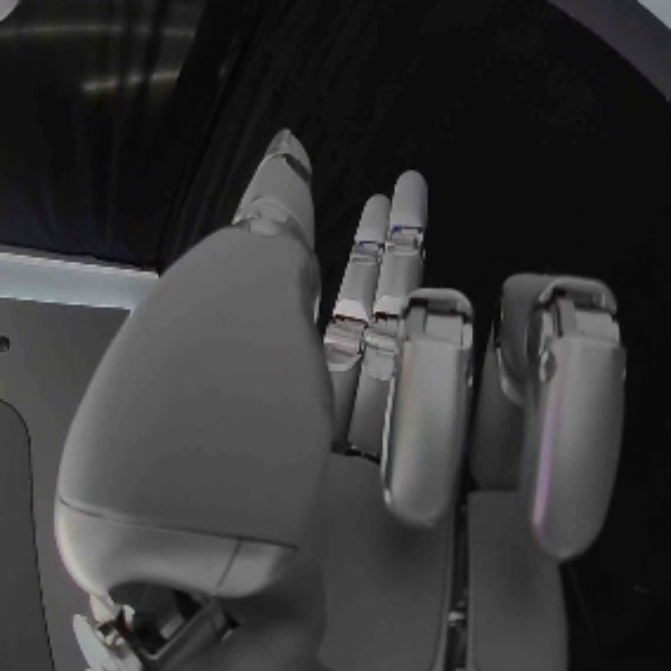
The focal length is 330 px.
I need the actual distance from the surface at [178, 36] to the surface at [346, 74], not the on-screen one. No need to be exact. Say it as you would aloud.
six hundred twenty-three millimetres

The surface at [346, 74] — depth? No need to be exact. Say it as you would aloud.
six hundred two millimetres

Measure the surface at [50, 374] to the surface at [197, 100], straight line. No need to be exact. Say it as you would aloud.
one thousand one millimetres

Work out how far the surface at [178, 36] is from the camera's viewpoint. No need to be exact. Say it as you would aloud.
seven hundred fifty-nine millimetres

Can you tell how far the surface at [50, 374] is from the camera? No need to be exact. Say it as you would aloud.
nine hundred nineteen millimetres

